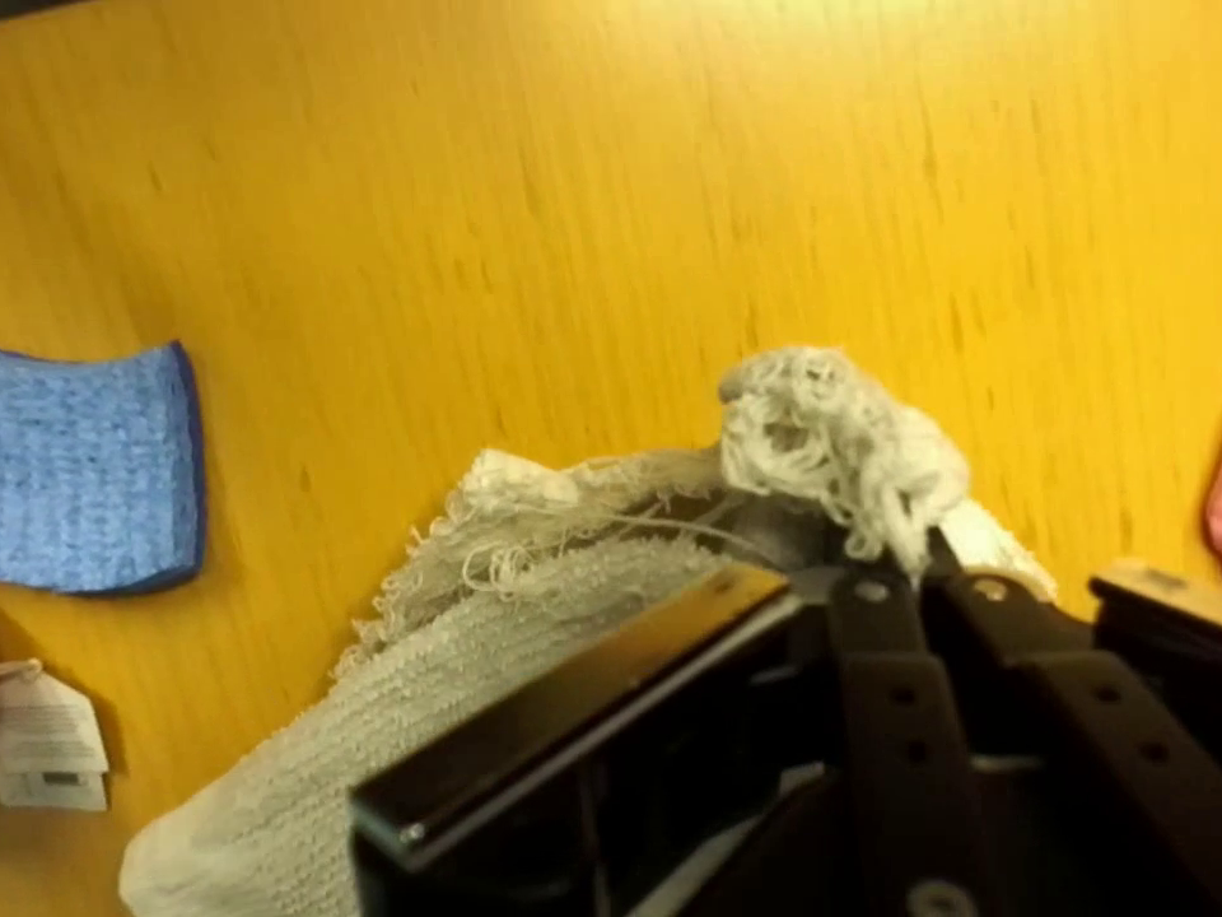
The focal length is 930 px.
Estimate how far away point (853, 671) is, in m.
0.100
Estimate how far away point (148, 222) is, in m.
0.262
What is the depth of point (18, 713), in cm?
28.0
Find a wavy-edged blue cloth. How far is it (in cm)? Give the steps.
Pixel: (56, 498)
Edge pixels: (56, 362), (56, 590)
Apparent size = 590 - 362 = 228 px
Real size: about 6.1 cm
Depth = focal length * real size / apparent size = 930 * 6.1 / 228 = 24.9 cm
